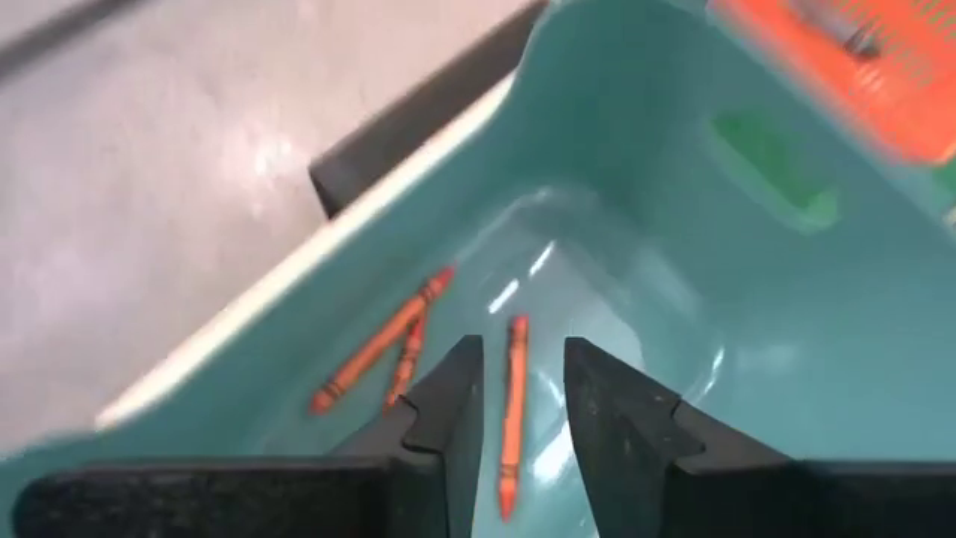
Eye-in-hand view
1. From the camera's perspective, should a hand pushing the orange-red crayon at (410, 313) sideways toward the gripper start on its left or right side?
left
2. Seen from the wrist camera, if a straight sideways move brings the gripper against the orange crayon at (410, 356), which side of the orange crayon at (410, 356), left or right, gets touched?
right
